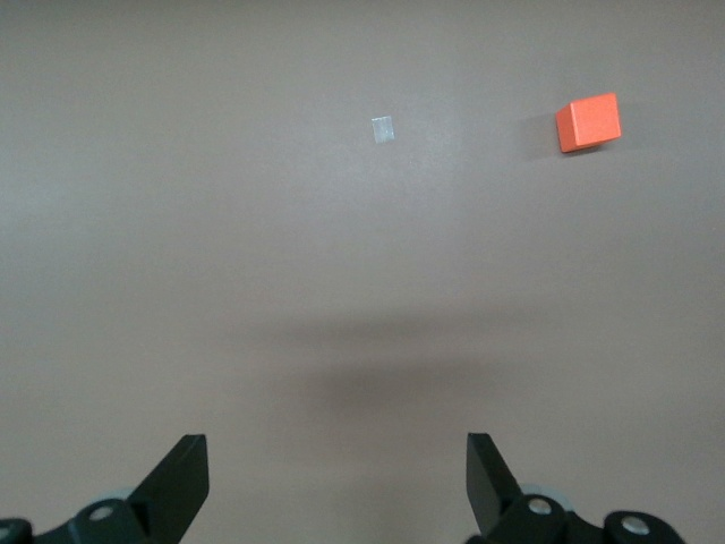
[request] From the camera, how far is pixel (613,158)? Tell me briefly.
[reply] Maybe 52.8 centimeters.
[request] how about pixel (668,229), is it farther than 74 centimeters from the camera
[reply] no
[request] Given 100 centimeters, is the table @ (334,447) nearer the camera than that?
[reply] yes
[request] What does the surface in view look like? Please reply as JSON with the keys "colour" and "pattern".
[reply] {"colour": "grey", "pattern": "plain"}
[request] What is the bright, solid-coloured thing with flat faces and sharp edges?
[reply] An orange-red block
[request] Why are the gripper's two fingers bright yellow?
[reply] They aren't yellow; the gripper's fingers are black.
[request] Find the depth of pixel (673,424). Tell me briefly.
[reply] It's roughly 56.0 centimeters from the lens.
